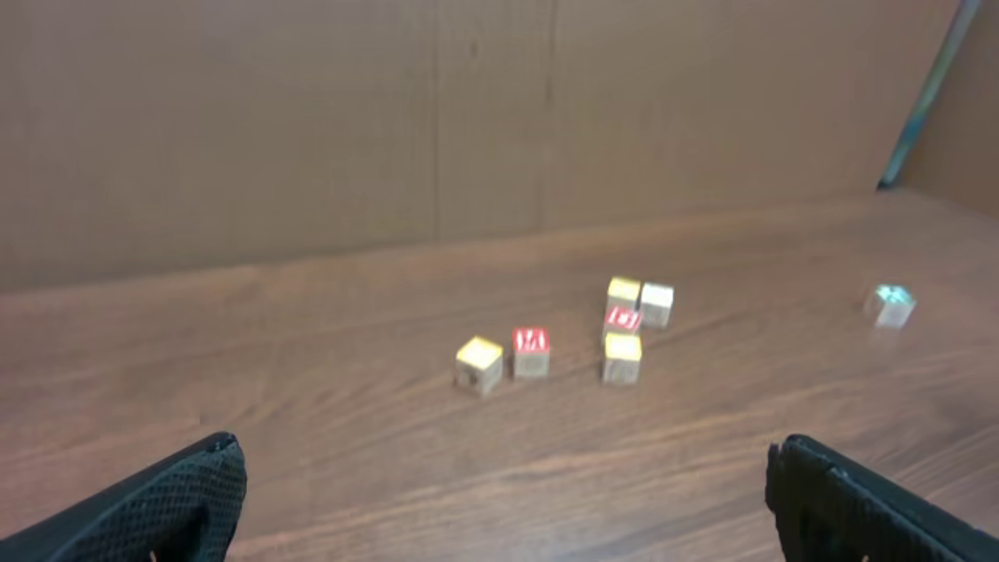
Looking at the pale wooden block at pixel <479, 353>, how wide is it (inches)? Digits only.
1.5
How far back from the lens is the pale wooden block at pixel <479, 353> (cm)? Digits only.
43.5
